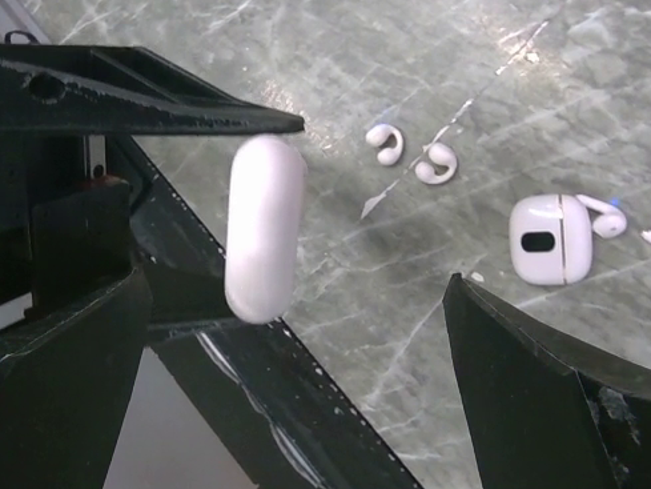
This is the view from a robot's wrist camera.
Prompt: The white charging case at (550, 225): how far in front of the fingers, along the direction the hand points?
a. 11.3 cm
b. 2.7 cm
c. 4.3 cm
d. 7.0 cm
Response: a

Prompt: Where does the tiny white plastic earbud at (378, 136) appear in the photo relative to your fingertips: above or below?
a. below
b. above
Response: b

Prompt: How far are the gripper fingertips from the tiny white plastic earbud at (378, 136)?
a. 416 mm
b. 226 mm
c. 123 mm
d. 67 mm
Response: b

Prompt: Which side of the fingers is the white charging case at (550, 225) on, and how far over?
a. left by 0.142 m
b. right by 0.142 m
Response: b

